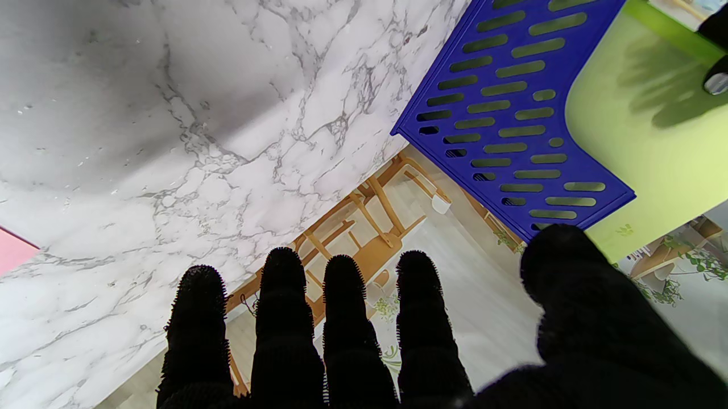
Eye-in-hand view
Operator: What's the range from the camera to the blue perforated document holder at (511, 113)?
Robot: 349 mm.
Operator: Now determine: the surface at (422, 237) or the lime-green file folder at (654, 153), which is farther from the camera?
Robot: The surface at (422, 237).
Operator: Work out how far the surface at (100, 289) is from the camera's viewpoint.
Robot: 207 mm.
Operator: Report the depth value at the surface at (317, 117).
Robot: 262 mm.
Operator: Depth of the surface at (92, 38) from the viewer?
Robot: 105 mm.
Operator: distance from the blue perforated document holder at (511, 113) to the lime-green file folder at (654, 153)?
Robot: 138 mm.
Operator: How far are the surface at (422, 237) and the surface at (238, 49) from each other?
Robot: 603 mm.
